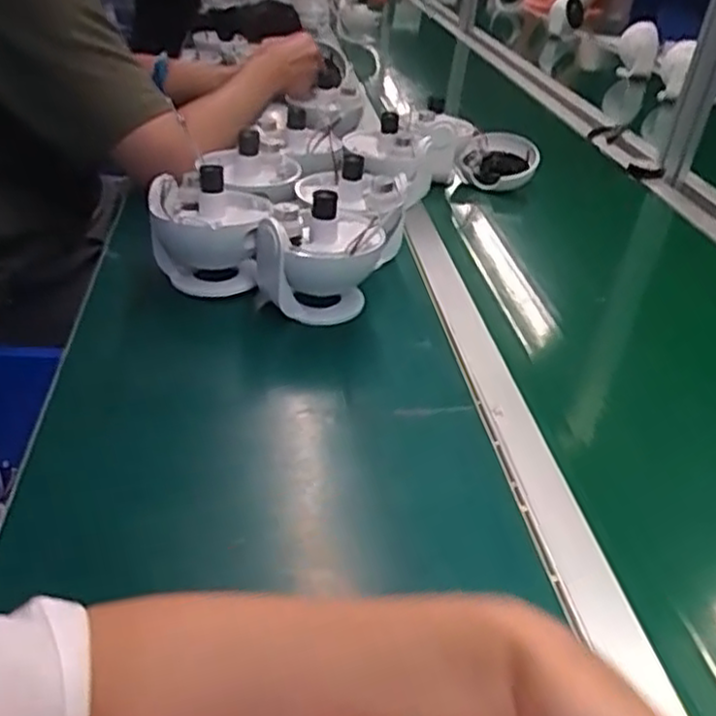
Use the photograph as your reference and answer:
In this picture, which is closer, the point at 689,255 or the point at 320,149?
the point at 320,149

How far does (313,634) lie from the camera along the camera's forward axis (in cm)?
28.2

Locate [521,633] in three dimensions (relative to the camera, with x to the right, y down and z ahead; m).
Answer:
(0.056, 0.095, 0.255)

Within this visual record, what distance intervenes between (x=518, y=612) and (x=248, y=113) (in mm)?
847

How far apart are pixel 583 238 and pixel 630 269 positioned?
130 millimetres

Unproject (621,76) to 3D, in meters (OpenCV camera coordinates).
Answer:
(0.691, -0.740, 1.934)

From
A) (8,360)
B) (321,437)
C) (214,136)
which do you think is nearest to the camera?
(321,437)

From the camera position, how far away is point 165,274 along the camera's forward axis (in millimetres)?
761

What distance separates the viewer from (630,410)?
1561mm

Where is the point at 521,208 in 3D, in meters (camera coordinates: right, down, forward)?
(0.243, -0.223, 1.097)

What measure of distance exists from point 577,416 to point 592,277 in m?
0.367

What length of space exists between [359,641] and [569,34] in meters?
2.530

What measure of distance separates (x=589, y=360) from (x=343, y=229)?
97.7 cm

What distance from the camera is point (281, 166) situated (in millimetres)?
838

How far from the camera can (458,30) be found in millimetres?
2177

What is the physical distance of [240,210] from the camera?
0.738m

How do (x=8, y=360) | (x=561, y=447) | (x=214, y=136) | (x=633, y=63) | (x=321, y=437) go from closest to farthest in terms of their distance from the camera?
1. (x=321, y=437)
2. (x=8, y=360)
3. (x=214, y=136)
4. (x=561, y=447)
5. (x=633, y=63)

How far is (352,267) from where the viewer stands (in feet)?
2.248

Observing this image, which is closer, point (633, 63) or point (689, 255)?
point (689, 255)

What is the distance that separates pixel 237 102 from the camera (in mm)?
941

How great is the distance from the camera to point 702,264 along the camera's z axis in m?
1.324

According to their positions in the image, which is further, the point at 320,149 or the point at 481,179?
the point at 481,179

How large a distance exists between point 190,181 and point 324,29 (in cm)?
149.9
